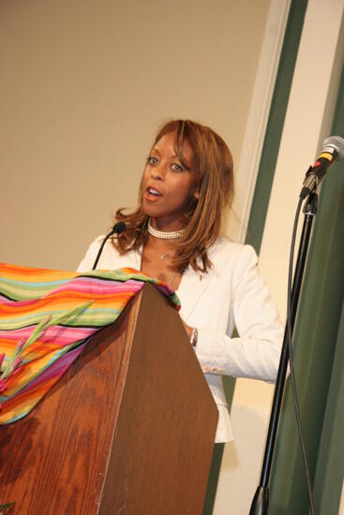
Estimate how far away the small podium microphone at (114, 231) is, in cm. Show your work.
Edge pixels: (125, 223), (91, 268)
Actual size across the line of sight ~ 10.8 cm
Size in pixels = sqrt((125 - 91)**2 + (268 - 223)**2) = 56 px
Focal length ~ 1900 px
Depth = focal length * actual size / size in pixels = 1900 * 10.8 / 56 = 366.4 cm
